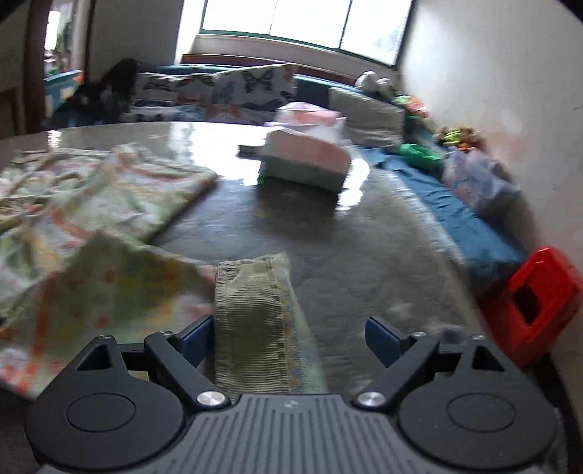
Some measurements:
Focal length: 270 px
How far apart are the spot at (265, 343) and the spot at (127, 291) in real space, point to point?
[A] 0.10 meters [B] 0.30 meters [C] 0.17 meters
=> [A] 0.10 meters
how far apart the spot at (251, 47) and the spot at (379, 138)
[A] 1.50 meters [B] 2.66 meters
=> [A] 1.50 meters
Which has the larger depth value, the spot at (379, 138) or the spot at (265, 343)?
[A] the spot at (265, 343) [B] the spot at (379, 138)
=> [B] the spot at (379, 138)
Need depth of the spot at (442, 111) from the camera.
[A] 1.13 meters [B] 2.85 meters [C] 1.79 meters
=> [C] 1.79 meters
